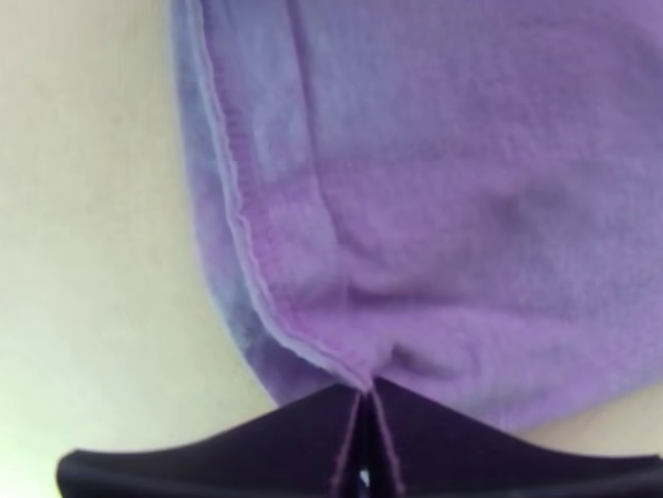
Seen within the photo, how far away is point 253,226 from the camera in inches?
4.35

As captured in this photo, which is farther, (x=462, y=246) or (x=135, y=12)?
(x=462, y=246)

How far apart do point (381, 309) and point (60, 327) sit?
97mm

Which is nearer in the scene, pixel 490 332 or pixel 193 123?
pixel 193 123

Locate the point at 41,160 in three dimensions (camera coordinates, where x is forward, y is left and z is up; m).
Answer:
(0.103, 0.080, 0.025)

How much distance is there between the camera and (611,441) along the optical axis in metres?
0.16

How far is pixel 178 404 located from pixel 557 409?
135 millimetres

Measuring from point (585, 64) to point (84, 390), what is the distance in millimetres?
182

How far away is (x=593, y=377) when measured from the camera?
0.468 ft

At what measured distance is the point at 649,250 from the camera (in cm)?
12.8

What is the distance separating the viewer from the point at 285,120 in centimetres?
10.6

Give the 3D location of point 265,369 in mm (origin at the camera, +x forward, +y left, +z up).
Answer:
(123, 19, -34)

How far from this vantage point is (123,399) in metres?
0.13

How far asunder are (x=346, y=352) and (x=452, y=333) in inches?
1.35

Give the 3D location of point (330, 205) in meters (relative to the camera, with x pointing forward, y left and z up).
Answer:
(0.113, 0.000, 0.011)

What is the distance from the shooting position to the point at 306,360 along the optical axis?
11.5 cm

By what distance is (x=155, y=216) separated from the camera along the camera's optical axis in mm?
112

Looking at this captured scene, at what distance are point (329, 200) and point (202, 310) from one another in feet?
0.15

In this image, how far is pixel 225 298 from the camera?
0.389ft

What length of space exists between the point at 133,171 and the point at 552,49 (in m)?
0.12
